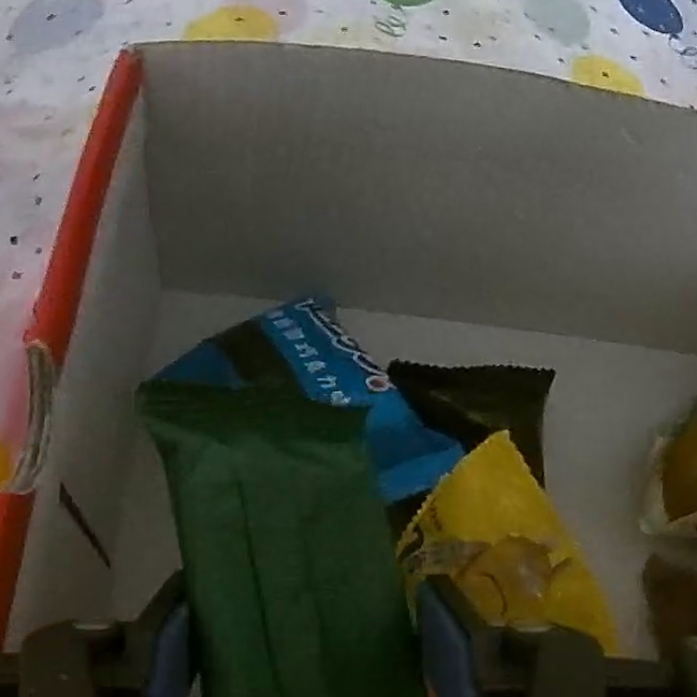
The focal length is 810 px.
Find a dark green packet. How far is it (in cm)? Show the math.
Location: (307, 649)
Edge pixels: (192, 606), (393, 560)
Apparent size = √((393 - 192)² + (606 - 560)²) = 206 px
True size ≈ 3.3 cm
Depth = focal length × true size / apparent size = 810 × 3.3 / 206 = 13.0 cm
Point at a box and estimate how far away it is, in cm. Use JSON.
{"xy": [474, 213], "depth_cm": 22.1}
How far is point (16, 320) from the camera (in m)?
0.256
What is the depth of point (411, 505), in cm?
20.3
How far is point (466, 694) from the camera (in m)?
0.100
